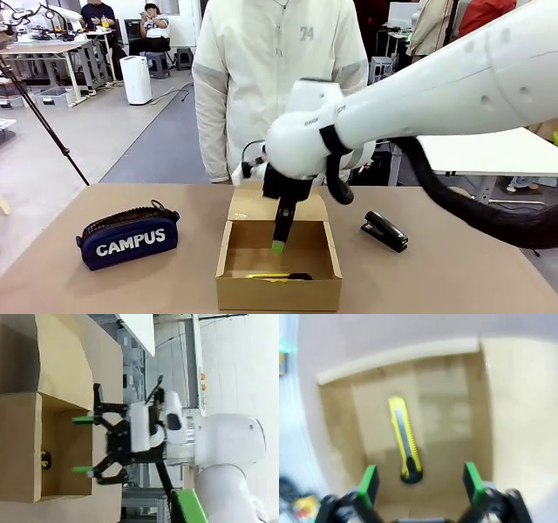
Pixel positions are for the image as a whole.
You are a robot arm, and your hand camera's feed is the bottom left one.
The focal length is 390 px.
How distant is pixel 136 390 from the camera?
4280 millimetres

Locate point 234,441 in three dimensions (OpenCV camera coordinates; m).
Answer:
(0.171, 0.041, 0.678)

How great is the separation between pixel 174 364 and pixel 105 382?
3316 millimetres

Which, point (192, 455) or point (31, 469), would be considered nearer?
point (31, 469)

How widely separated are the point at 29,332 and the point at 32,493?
331 mm

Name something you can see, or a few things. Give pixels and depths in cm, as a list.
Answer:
- box (29, 447): 60.3 cm

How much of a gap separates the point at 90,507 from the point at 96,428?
0.216 metres

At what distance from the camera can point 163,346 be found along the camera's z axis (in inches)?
175.87

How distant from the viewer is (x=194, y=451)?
2.245 ft

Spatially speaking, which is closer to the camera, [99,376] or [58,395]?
[58,395]

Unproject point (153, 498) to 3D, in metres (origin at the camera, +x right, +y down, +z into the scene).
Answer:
(0.115, 0.593, 2.866)

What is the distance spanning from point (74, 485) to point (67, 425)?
13.4 cm

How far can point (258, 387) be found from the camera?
4.357m

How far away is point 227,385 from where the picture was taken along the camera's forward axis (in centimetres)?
446.6

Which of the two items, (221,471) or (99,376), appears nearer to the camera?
(221,471)

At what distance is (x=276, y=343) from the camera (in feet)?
14.258

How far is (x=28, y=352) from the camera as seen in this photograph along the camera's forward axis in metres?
0.733

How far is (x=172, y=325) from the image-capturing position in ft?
14.579
